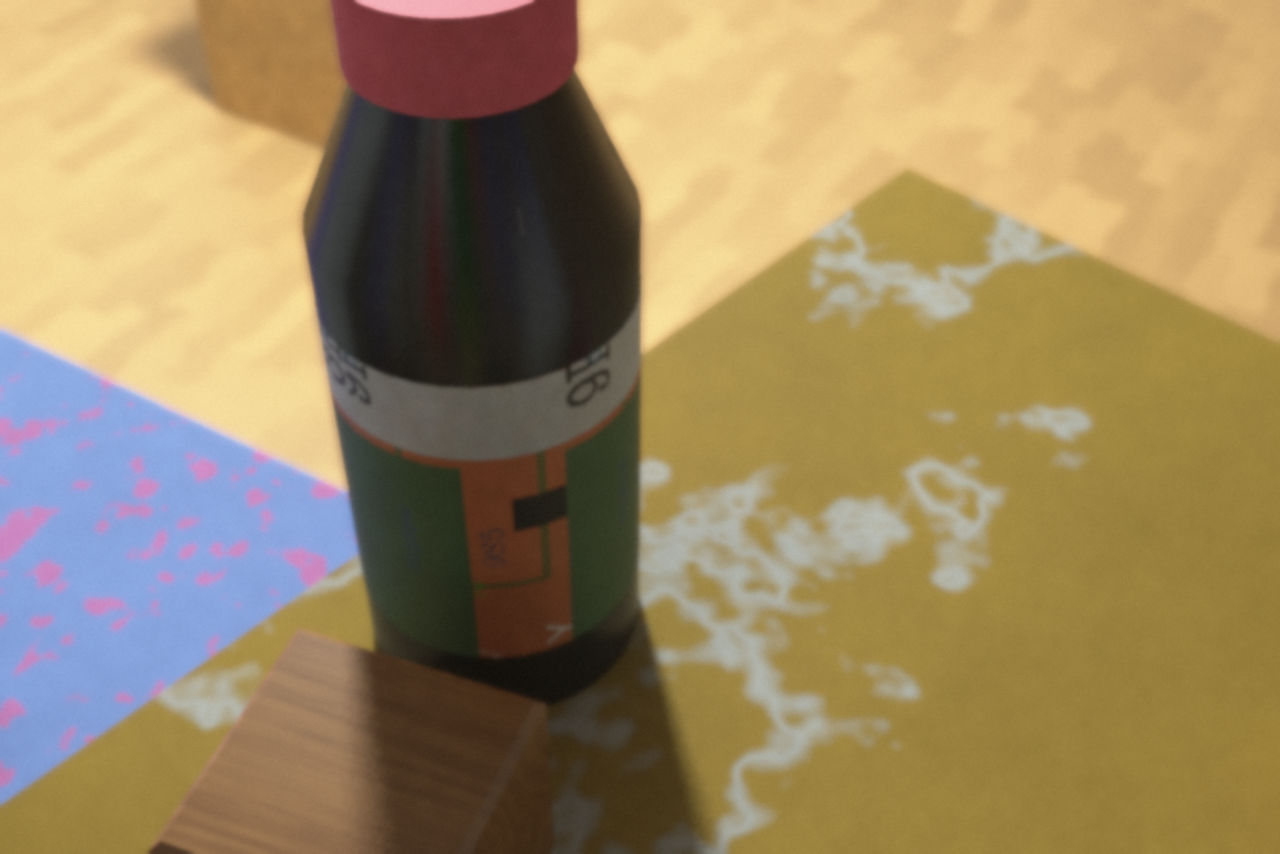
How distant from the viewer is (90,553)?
27.3cm

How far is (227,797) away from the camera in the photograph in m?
0.192

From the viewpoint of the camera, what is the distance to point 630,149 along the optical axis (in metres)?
2.045

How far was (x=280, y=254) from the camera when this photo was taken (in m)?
1.870

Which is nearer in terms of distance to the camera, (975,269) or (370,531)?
(370,531)

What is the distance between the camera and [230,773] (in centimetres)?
19.5

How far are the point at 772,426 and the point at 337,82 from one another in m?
1.756

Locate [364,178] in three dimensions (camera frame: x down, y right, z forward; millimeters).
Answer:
(-31, -34, 188)

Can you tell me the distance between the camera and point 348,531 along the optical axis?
0.277 m

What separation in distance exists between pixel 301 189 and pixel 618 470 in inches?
71.98

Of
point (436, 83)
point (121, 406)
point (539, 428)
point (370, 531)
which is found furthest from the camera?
point (121, 406)

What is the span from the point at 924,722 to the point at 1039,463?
2.64 inches

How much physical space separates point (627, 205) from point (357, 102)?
0.123 feet

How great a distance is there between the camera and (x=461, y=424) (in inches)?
7.98

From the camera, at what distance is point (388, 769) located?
195 millimetres

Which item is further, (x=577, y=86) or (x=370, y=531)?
(x=370, y=531)

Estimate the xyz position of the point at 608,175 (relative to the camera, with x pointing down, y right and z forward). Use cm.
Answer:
(-3.3, -0.4, 19.7)

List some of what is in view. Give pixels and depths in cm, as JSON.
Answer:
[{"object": "bottle", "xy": [482, 340], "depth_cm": 19.3}]
